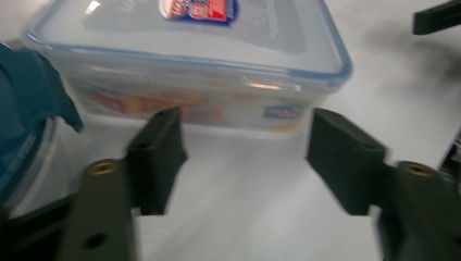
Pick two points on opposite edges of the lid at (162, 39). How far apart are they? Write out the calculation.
Actual size: about 18.8 cm
Edge pixels: (27, 39), (339, 39)
Size in pixels = 339 - 27 = 312 px
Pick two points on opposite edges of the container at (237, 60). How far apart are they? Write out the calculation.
Actual size: about 17.4 cm
Edge pixels: (53, 65), (350, 65)
Size in pixels = 350 - 53 = 297 px
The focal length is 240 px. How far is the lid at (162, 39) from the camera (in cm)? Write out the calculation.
Distance = focal length * actual size / size in pixels = 240 * 18.8 / 312 = 14.5 cm
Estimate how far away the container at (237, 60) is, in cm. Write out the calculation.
Distance = focal length * actual size / size in pixels = 240 * 17.4 / 297 = 14.1 cm
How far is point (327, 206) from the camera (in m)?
0.162
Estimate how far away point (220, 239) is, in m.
0.140
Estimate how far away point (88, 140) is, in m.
0.166
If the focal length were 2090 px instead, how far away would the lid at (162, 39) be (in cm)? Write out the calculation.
Distance = focal length * actual size / size in pixels = 2090 * 18.8 / 312 = 125.9 cm
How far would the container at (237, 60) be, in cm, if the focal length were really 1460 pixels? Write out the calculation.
Distance = focal length * actual size / size in pixels = 1460 * 17.4 / 297 = 85.5 cm
